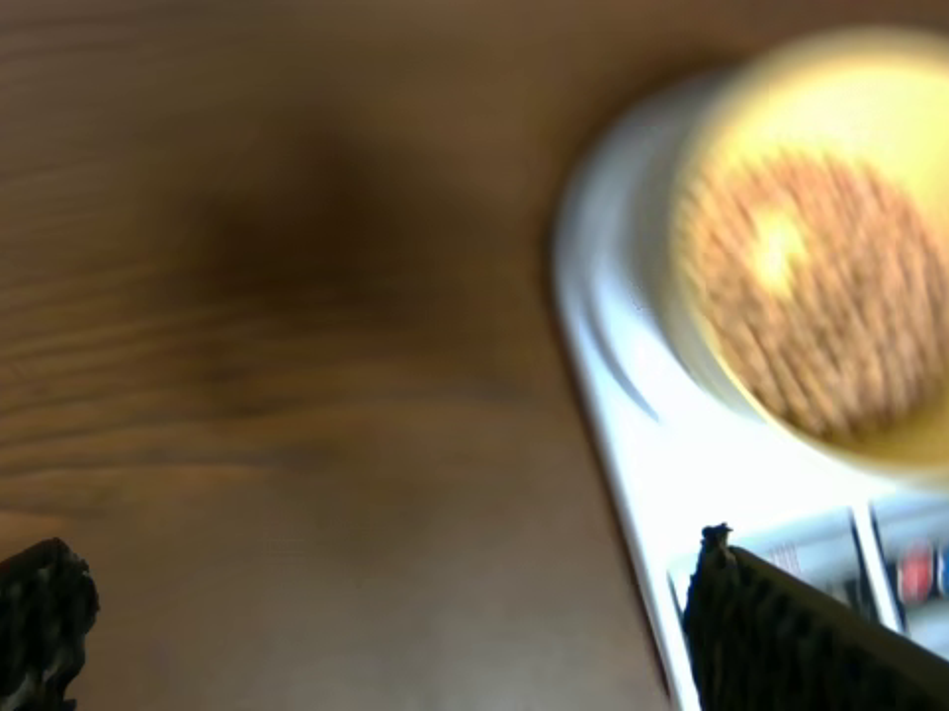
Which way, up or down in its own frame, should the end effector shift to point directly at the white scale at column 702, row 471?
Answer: For pointing at the white scale at column 702, row 471, the required vertical shift in the gripper frame is down.
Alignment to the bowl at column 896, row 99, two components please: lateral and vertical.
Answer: 152 mm right and 57 mm up in the end effector's frame.
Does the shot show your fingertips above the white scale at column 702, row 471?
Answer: No.
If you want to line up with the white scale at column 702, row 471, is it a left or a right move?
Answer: Confirmed: right.
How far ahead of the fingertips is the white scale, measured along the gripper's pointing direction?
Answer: 110 mm from the fingertips.
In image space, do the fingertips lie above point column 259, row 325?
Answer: No.
